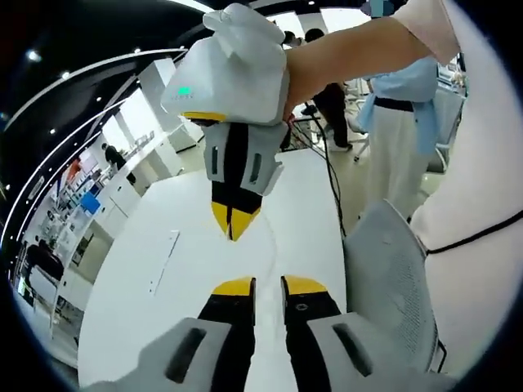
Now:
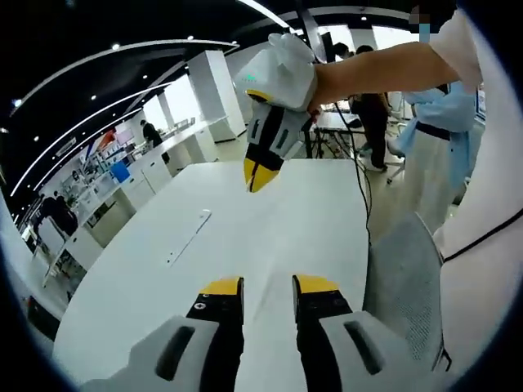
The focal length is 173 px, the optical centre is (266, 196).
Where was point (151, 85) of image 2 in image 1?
[106, 106]
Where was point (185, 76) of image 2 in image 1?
[138, 90]
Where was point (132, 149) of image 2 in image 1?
[99, 176]
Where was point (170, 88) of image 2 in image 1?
[125, 105]
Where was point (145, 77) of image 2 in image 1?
[98, 99]
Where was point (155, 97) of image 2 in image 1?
[112, 117]
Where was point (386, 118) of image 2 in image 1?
[343, 97]
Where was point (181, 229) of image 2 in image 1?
[155, 254]
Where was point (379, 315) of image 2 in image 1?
[364, 312]
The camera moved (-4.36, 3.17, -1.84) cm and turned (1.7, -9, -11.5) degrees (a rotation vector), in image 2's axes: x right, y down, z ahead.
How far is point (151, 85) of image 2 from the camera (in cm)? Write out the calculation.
Same point in image 1: (106, 106)
Lens distortion: too large to triangulate
Depth ≈ 371.7 cm
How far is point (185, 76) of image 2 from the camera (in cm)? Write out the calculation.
Same point in image 1: (138, 90)
Lens distortion: too large to triangulate
Depth ≈ 382.1 cm
